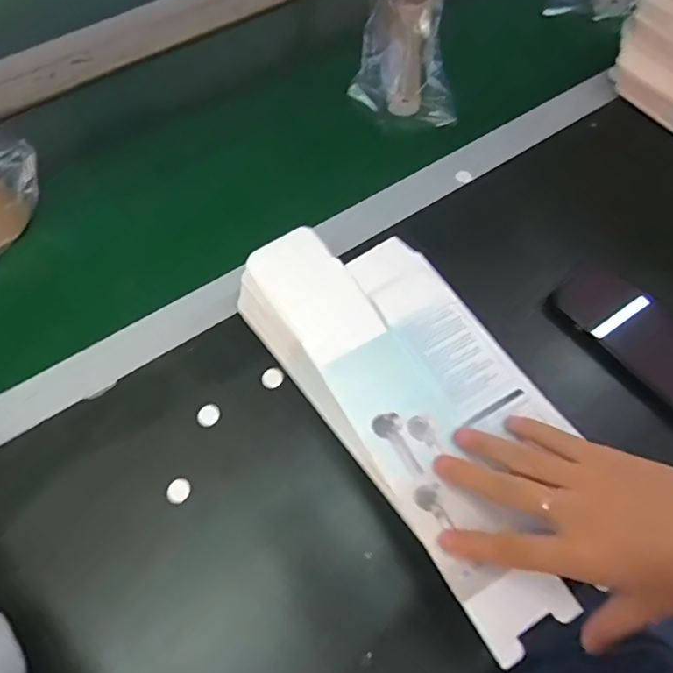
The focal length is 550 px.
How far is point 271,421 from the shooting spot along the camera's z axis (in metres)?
0.425

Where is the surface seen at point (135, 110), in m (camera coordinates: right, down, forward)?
(-0.267, -0.299, 0.694)

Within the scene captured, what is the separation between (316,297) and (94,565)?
24.8cm

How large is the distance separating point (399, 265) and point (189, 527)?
0.251m

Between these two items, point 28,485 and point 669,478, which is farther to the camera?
point 28,485

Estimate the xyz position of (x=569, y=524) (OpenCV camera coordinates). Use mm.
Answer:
(125, 101, 311)

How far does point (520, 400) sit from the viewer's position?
0.378m

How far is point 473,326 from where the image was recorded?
39.5cm

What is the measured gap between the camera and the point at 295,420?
424 millimetres

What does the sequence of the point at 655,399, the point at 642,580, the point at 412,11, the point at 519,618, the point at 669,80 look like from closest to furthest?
the point at 642,580 < the point at 519,618 < the point at 655,399 < the point at 669,80 < the point at 412,11

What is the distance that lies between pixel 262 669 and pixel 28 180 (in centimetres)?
43.8

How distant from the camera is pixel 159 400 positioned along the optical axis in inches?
16.73

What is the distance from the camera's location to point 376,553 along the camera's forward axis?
1.362 ft

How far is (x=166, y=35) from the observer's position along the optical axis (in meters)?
0.646

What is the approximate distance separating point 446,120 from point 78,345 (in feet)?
1.501

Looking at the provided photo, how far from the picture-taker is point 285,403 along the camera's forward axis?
1.400 ft

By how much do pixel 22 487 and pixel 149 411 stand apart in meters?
0.102

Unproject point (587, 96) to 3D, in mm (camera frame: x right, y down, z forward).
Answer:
(260, -251, 576)

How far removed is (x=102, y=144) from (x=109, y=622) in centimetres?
55.3

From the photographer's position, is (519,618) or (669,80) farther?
(669,80)

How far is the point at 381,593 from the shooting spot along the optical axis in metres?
0.410

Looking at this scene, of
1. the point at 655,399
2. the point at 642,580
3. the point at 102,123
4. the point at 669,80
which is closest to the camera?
the point at 642,580

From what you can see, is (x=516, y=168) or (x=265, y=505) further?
(x=516, y=168)
